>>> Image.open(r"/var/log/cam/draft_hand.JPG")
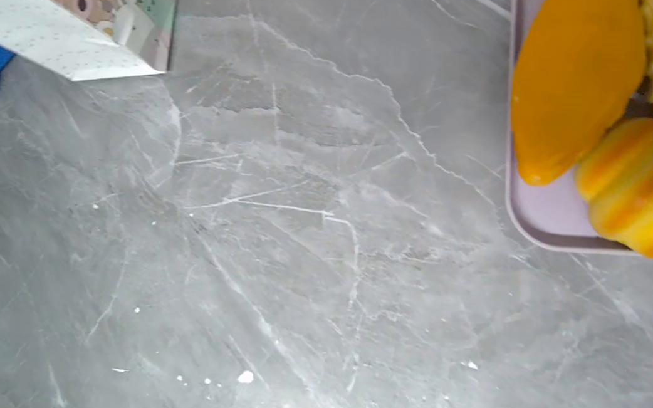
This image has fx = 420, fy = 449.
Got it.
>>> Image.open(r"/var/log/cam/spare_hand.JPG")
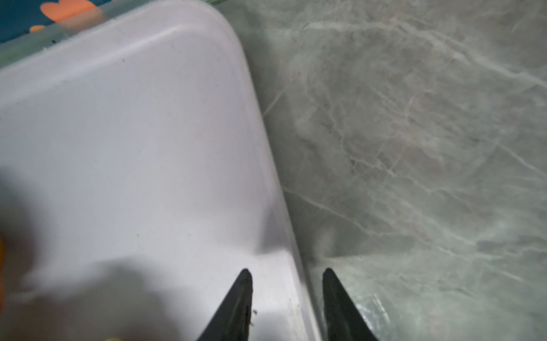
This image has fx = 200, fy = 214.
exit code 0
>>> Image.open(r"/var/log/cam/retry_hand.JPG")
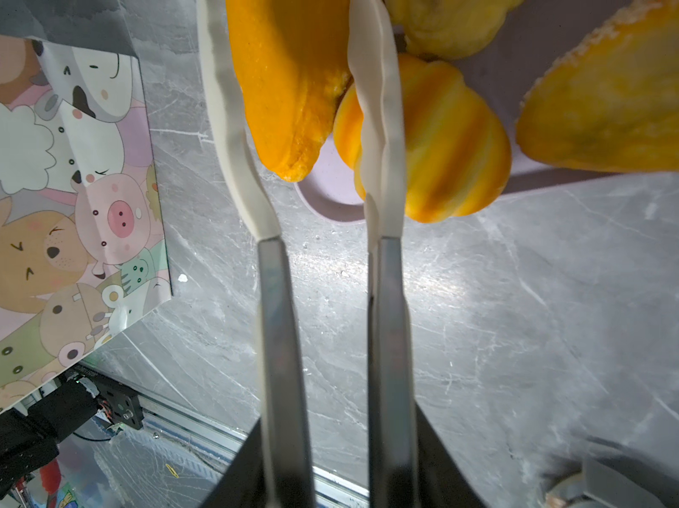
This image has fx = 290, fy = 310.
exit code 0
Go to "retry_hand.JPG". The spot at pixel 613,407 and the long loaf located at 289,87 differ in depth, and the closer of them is the long loaf located at 289,87.
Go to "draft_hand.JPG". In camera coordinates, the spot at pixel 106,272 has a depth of 39.9 centimetres.
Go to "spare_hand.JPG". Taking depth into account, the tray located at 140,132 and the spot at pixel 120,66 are 3.6 centimetres apart.
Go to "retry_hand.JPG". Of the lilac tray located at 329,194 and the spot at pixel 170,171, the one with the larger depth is the spot at pixel 170,171.
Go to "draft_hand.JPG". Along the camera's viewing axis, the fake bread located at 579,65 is 23.6 centimetres out.
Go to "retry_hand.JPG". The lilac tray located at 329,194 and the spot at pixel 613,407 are 22.3 centimetres apart.
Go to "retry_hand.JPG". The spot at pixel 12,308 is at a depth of 17.9 centimetres.
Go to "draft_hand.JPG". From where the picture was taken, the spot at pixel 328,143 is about 34.0 centimetres away.
